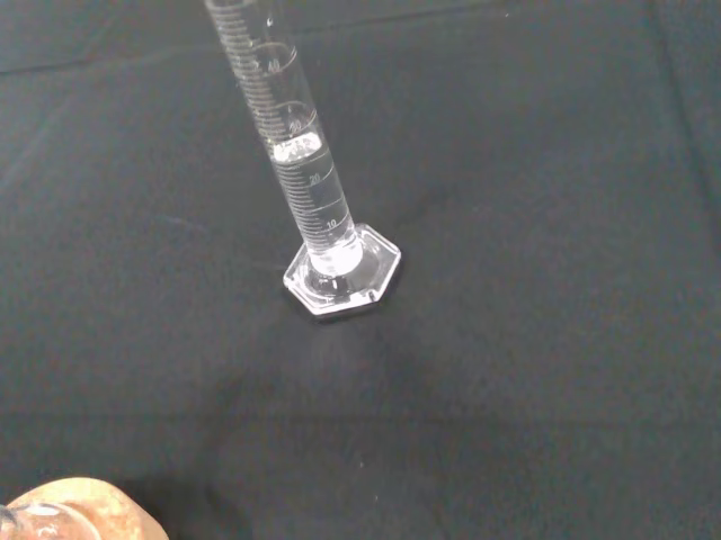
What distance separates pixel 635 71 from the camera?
41.9cm

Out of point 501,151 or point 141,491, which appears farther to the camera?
point 501,151

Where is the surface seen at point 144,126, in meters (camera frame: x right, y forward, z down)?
(-0.159, 0.505, -0.106)

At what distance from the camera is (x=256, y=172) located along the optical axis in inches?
17.14

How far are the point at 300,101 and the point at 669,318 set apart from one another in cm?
18.1

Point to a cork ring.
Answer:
[74, 512]

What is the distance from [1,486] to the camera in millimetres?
316

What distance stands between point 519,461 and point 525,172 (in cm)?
17.2

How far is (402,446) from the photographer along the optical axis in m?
0.285

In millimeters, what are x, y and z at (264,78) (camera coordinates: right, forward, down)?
(-38, 266, -75)

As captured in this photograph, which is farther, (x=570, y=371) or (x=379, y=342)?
(x=379, y=342)

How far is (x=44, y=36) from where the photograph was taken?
25.90 inches

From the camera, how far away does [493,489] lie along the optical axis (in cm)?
26.4

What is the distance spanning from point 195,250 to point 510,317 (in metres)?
0.187

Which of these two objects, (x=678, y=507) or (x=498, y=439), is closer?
(x=678, y=507)

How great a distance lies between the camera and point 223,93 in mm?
510

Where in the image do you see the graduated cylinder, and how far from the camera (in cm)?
(301, 159), 29.5 cm

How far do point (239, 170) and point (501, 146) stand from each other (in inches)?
6.50

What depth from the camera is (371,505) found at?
0.270 metres
